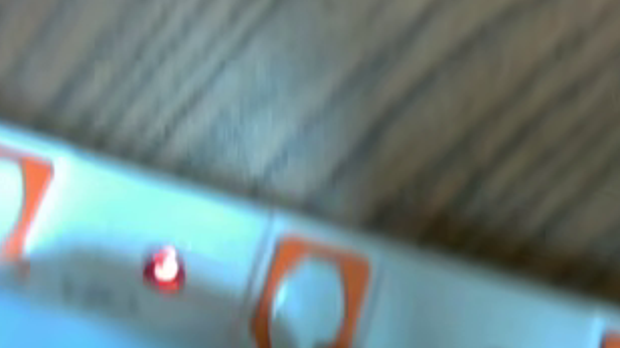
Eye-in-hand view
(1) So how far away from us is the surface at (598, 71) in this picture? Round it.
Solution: 5in.
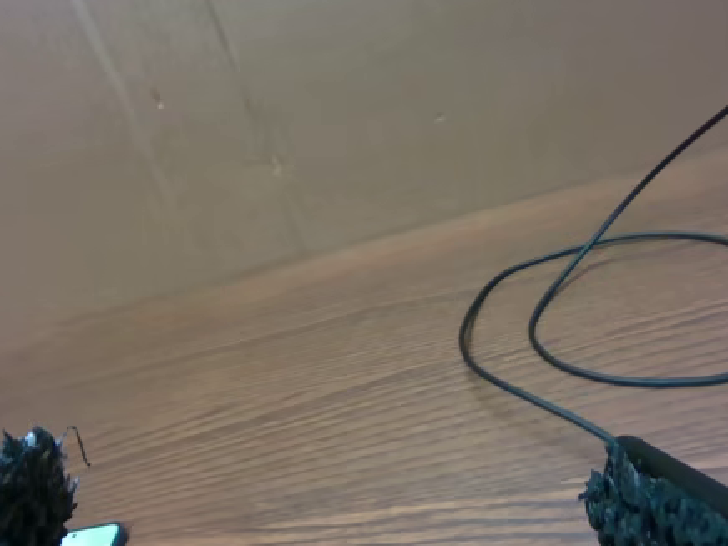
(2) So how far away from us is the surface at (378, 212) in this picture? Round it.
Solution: 25in.
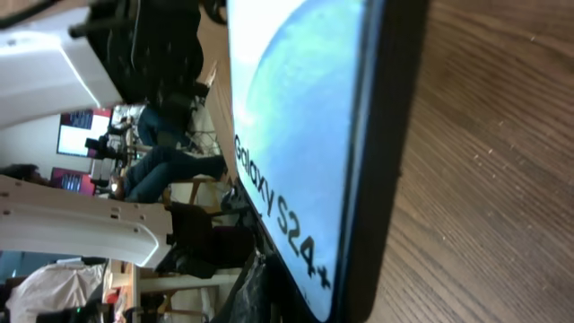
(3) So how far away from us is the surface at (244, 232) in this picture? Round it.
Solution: 17in.
